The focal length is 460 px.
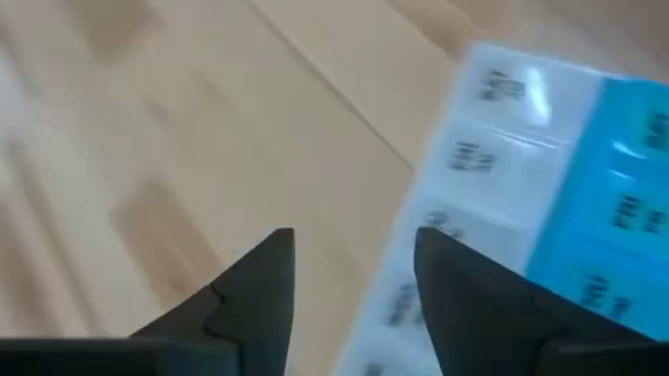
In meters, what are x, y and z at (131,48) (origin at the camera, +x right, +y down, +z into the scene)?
(-0.118, -0.081, 0.256)

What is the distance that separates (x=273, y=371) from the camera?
0.08 metres

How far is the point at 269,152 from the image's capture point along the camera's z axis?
8.45 inches

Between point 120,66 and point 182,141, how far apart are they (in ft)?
0.23

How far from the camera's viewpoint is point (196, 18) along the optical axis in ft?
0.80

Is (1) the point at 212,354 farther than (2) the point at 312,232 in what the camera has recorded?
No

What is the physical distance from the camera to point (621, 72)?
172mm

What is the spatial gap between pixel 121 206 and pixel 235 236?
0.240 feet

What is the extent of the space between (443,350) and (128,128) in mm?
216

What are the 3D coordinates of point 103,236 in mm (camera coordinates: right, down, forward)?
(-124, 26, 239)

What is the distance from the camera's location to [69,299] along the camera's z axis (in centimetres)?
24.0

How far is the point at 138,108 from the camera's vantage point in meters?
0.25

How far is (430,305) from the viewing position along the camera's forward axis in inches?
3.78

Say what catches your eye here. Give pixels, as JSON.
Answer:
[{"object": "pill organizer", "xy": [564, 227]}]

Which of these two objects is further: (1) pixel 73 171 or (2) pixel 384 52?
(1) pixel 73 171

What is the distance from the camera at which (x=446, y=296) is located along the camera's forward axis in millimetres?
87

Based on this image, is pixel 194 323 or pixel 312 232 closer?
pixel 194 323

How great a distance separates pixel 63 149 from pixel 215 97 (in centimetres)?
10.7
